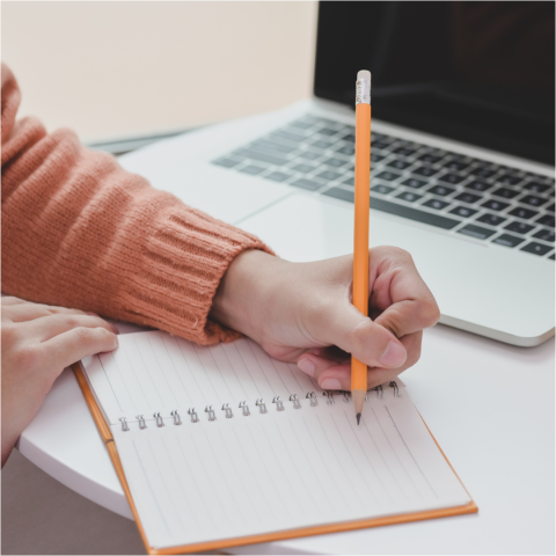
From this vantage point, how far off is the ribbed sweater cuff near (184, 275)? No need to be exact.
23 in
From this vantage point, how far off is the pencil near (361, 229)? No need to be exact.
21 in
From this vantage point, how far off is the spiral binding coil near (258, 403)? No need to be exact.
20 in
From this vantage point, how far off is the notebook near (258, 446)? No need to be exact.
19 in
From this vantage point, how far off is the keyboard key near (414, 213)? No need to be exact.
28 in
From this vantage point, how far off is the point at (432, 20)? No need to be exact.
32 in
